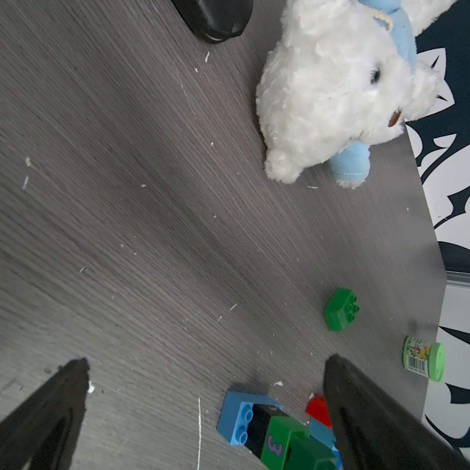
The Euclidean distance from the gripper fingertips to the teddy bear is 197 mm.
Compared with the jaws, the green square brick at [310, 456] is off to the right.
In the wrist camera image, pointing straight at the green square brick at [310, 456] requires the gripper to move down.
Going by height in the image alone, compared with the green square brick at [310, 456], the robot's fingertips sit higher.
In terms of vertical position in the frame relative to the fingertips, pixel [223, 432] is further down.
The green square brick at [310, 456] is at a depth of 188 mm.
